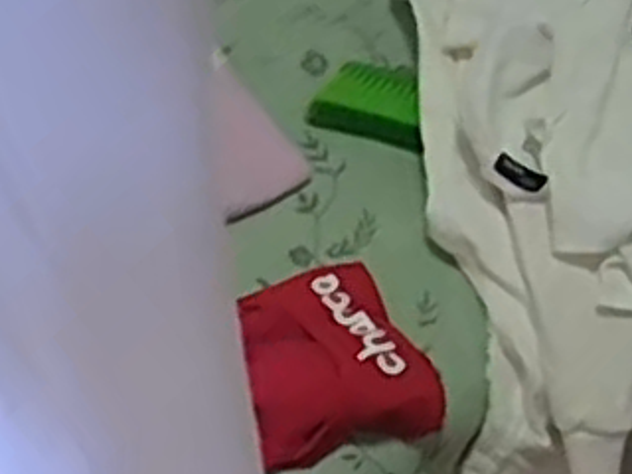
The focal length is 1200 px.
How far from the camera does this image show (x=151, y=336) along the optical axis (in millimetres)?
424

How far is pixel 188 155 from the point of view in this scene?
39.4cm

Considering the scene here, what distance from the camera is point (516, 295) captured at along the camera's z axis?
3.651 feet

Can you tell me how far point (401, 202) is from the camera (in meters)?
1.21

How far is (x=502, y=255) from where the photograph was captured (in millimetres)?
1120

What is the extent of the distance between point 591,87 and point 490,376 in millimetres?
291

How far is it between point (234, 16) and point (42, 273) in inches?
40.95

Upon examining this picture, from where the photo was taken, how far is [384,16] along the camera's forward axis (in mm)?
1350

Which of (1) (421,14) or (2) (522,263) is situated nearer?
(2) (522,263)

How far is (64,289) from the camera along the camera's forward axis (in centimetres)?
39.3

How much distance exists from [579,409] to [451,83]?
34.9 cm

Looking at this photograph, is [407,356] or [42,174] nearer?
[42,174]

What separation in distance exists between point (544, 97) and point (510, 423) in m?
0.31

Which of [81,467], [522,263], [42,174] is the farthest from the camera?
[522,263]

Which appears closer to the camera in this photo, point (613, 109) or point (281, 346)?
point (281, 346)

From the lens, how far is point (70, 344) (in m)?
0.41

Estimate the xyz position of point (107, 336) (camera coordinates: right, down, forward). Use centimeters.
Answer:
(-7.1, 3.4, 41.4)

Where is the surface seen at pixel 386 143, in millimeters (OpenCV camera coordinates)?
(73, -97, 1239)

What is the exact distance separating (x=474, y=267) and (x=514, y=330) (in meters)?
0.07

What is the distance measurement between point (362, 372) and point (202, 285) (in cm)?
60.2

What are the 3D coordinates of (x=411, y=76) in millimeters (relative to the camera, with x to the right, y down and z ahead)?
(103, -174, 1288)

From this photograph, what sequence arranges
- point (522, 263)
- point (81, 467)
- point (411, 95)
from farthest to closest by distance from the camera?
point (411, 95), point (522, 263), point (81, 467)

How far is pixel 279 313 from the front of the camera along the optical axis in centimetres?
105.8
